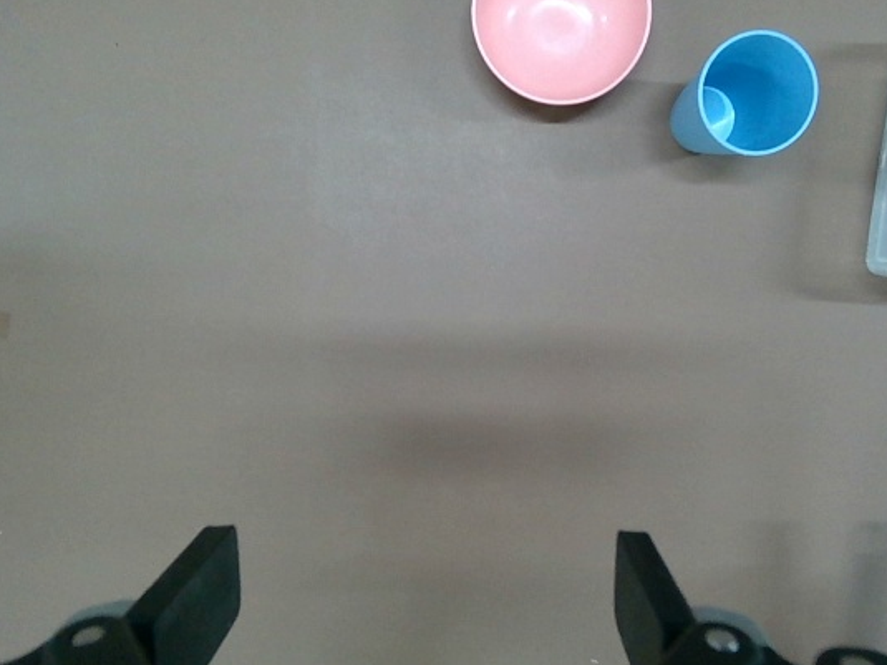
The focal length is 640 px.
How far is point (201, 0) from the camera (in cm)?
52.1
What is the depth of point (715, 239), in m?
0.550
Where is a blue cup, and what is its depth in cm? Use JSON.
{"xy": [753, 93], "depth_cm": 49.9}
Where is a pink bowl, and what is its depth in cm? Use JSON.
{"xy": [561, 5], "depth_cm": 51.1}
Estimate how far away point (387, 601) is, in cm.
58.6
